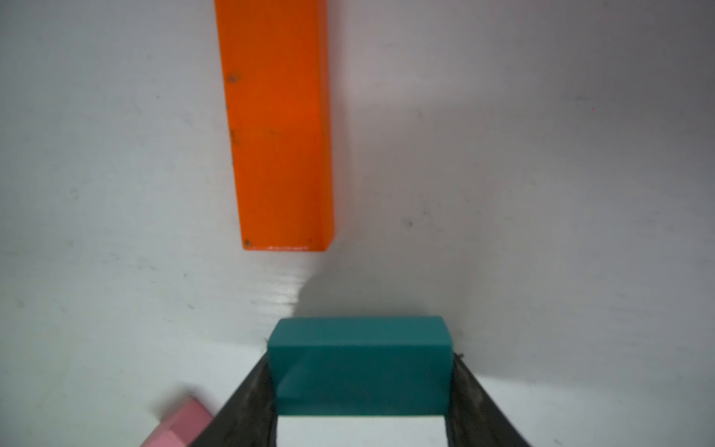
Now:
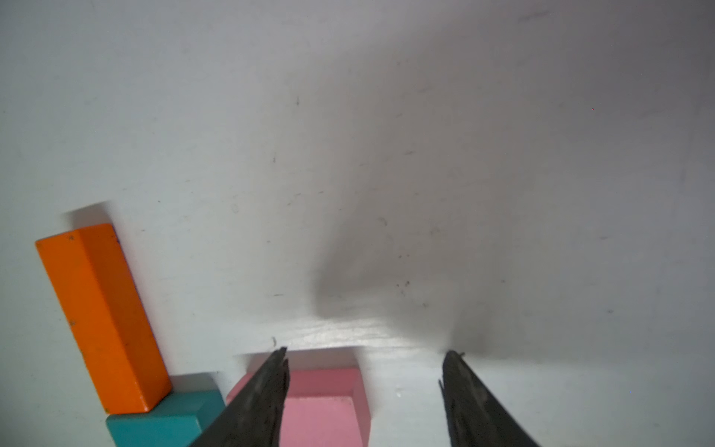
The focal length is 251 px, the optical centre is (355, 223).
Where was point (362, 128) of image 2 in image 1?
out of view
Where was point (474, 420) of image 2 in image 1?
on the gripper
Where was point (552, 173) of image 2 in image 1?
out of view
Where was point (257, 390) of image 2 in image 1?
on the gripper
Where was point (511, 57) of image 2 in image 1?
out of view
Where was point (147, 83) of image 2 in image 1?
out of view
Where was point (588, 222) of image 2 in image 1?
out of view
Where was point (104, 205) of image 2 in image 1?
out of view
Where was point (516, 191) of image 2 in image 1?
out of view
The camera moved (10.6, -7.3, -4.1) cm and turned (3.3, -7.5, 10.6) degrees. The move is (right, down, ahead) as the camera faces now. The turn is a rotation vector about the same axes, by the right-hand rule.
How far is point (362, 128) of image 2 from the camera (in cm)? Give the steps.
In image 1: out of view, so can't triangulate
Depth ≈ 9.0 cm
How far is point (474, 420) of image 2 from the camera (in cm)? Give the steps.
In image 1: it moves with the camera, so can't triangulate
Depth ≈ 7.1 cm
